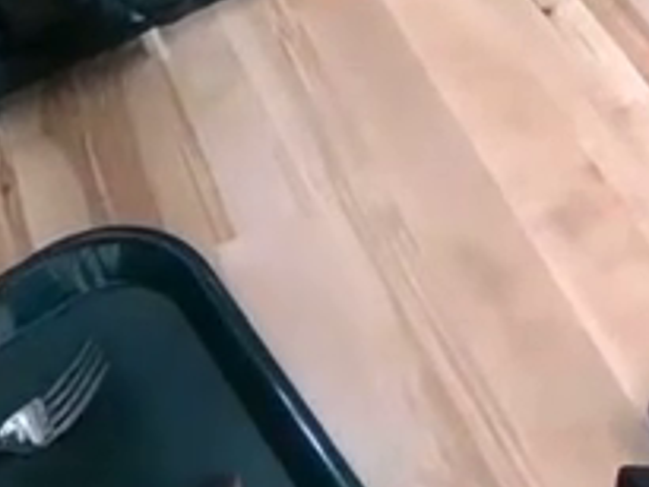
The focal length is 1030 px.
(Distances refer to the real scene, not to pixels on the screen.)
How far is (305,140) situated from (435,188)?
0.257ft

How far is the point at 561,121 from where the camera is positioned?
0.499m

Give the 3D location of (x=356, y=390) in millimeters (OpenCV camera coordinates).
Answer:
(14, 64, 439)

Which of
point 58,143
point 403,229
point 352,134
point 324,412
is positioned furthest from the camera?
point 58,143

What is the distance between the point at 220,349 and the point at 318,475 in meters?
0.083

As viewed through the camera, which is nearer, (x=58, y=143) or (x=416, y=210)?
(x=416, y=210)

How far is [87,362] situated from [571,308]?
0.729ft

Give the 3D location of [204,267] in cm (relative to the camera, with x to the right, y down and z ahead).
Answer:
(-5.5, 1.2, 47.4)

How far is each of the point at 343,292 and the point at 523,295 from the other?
82mm

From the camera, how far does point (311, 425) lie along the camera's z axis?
411mm

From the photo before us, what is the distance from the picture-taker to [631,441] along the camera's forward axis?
394 millimetres

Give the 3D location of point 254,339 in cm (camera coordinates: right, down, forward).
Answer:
(-3.0, 4.3, 44.3)

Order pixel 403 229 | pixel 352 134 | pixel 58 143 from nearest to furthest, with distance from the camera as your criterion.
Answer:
pixel 403 229, pixel 352 134, pixel 58 143

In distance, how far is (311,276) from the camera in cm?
48.1

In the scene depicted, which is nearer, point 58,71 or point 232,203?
point 232,203

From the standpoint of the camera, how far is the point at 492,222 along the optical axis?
0.473 m

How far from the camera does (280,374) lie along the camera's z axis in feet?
1.410

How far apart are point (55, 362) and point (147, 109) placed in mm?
163

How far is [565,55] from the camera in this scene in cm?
52.5

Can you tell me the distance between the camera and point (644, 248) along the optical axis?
44.6cm

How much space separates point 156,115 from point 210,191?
7.0cm

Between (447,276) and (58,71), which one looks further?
(58,71)

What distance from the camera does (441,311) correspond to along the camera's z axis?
0.451 metres
